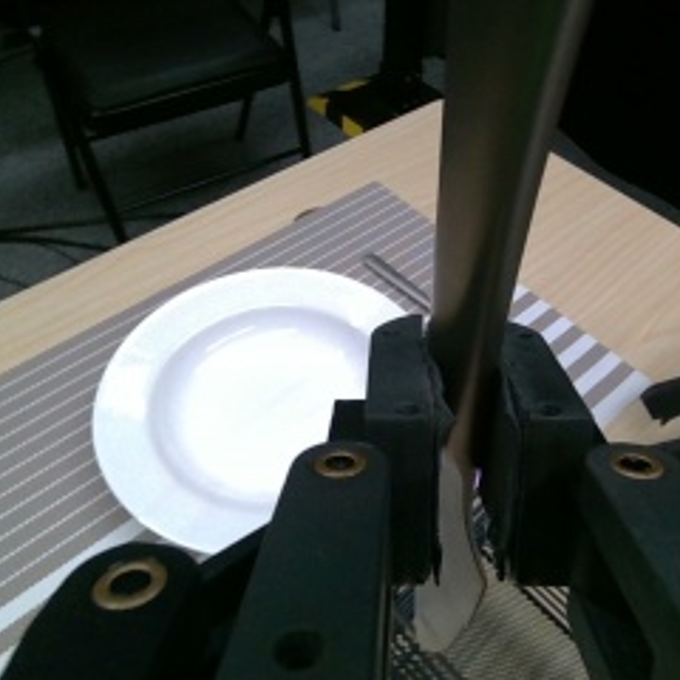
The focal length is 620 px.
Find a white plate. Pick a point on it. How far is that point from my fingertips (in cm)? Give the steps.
Where the fingertips would meet: pixel (454, 381), depth ≈ 11.4 cm
White plate: pixel (228, 375), depth ≈ 41.4 cm
Forward = object depth − fingertip depth = 41.4 − 11.4 = 30.0 cm
Right of the fingertips ≈ -12.7 cm
Down from the fingertips ≈ 1.6 cm
Total distance = √(forward² + right² + down²) = √(30.0² + (-12.7)² + 1.6²) = 32.6 cm
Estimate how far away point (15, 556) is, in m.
0.340
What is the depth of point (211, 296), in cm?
42.6
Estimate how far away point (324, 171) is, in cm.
58.0
